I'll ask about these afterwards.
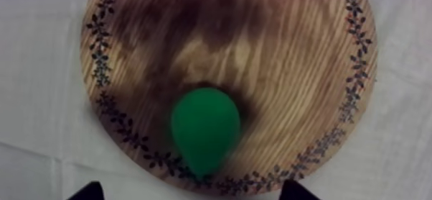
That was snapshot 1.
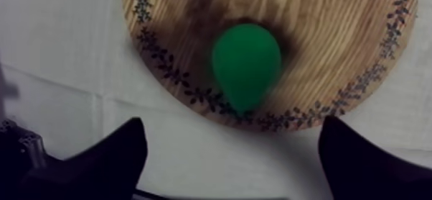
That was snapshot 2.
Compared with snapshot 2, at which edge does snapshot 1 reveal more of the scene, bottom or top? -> top
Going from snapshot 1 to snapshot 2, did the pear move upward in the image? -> yes
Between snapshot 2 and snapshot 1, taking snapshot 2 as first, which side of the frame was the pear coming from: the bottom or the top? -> the top
